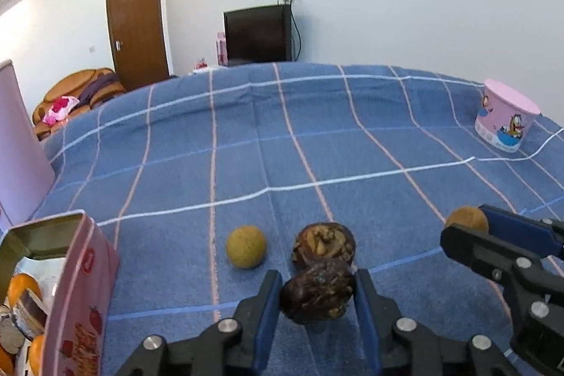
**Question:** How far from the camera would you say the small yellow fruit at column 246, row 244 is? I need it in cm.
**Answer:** Roughly 14.8 centimetres

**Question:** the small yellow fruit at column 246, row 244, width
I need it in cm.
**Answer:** Roughly 2.5 centimetres

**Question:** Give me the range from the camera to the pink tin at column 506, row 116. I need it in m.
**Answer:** Roughly 0.271 metres

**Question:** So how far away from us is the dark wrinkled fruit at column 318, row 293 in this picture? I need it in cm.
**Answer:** Roughly 10.2 centimetres

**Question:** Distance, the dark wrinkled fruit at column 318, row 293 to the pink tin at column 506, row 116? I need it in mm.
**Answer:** Roughly 361 millimetres

